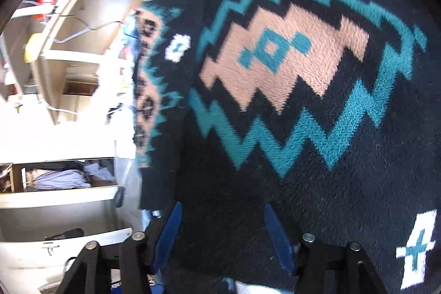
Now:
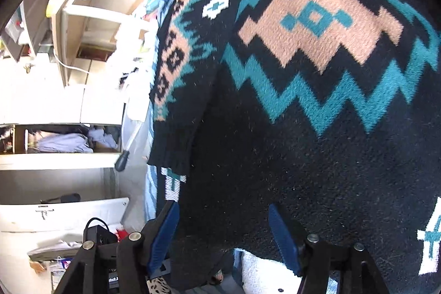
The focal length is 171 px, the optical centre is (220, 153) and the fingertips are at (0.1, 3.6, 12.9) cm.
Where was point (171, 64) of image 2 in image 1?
[146, 113]
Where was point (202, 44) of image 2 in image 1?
[169, 93]
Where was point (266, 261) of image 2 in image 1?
[255, 286]
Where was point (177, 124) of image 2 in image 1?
[159, 171]
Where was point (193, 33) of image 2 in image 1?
[161, 79]
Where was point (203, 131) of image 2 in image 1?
[181, 177]
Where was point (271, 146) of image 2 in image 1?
[240, 191]
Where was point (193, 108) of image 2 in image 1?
[170, 156]
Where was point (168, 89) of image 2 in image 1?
[146, 139]
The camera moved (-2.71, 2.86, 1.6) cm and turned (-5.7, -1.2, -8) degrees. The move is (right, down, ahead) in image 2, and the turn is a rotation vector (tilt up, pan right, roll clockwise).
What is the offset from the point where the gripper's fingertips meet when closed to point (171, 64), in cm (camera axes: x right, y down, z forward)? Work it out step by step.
In image 1: (146, 113)
Lens distortion: too large to triangulate
Depth ≈ 21.0 cm
Right of the camera ≈ -6.8 cm
Down from the camera ≈ -12.6 cm
Offset = (right, down, depth) − fingertips = (-6.8, -12.6, 21.0) − (0.1, 3.6, 12.9) = (-6.9, -16.2, 8.1) cm
Between the fingers? no
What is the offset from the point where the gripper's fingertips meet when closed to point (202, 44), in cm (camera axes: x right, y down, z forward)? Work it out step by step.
In image 1: (169, 93)
Lens distortion: too large to triangulate
Depth ≈ 18.3 cm
Right of the camera ≈ -2.2 cm
Down from the camera ≈ -13.8 cm
Offset = (right, down, depth) − fingertips = (-2.2, -13.8, 18.3) − (0.1, 3.6, 12.9) = (-2.3, -17.4, 5.4) cm
Between the fingers? no
